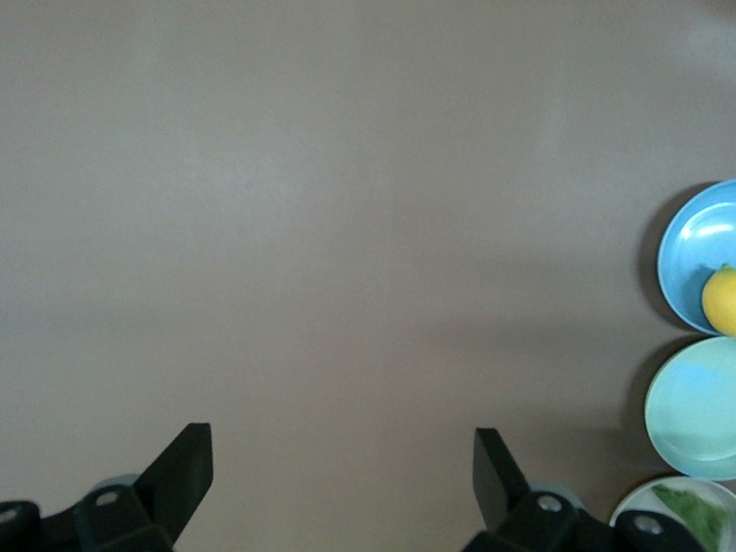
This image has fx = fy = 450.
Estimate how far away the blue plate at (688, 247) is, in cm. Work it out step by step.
Real size ≈ 17.0 cm
Edge pixels: (696, 194), (696, 329)
Apparent size = 329 - 194 = 135 px
Distance = focal length * real size / apparent size = 450 * 17.0 / 135 = 56.7 cm
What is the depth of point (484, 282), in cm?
58.8
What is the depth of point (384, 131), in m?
0.564
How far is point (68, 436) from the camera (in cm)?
62.9
